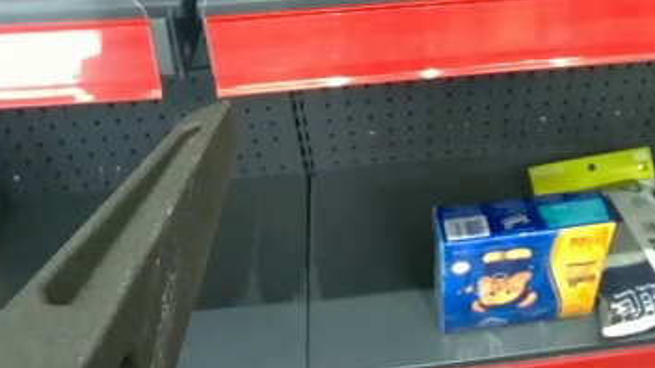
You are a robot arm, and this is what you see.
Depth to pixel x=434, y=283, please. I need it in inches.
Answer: Approximately 26.1 in.
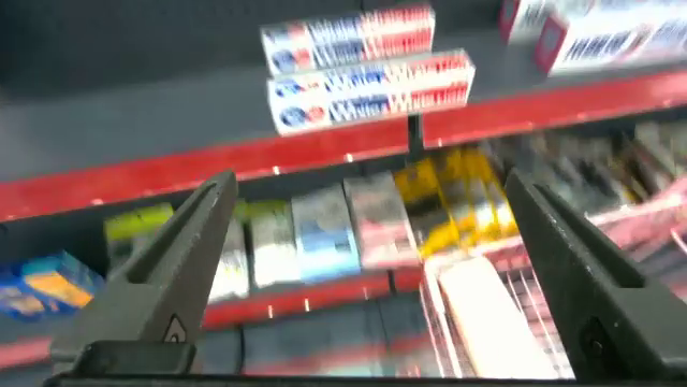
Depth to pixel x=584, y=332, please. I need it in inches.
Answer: Approximately 3.2 in.
